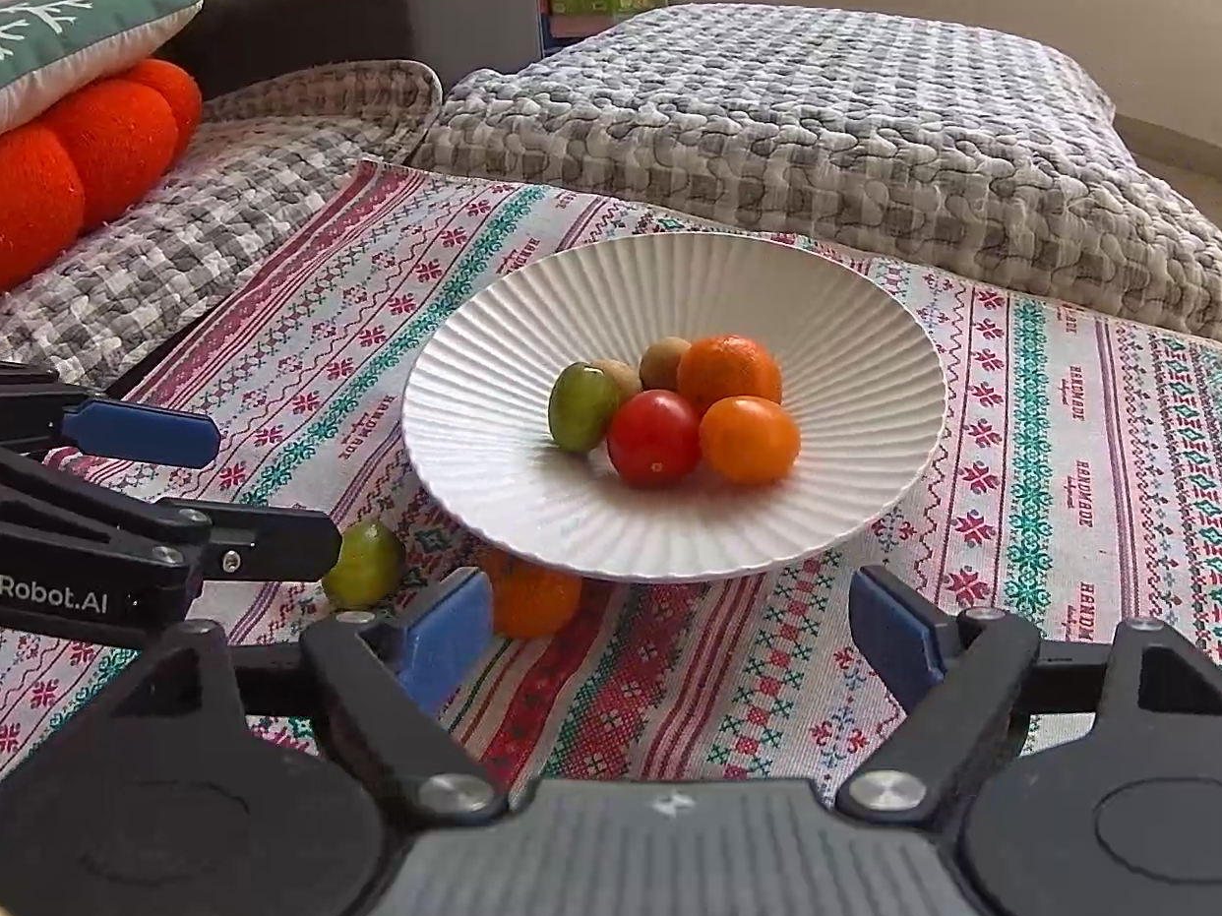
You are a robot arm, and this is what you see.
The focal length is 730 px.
How wide does the hand have to open to take the green fruit at (585,395) in centimetres?
2.5

How wide does the hand have to open to take the red tomato in centimetres?
3.4

How wide does the hand have to open to take the orange at (750,439) in centimetres?
3.5

From this vantage point, how far off is the white ribbed plate in centimetres?
29.4

Could you tell me how far apart the grey quilted cover at (968,151) and the orange at (750,439) really are in centimetres?
28.2

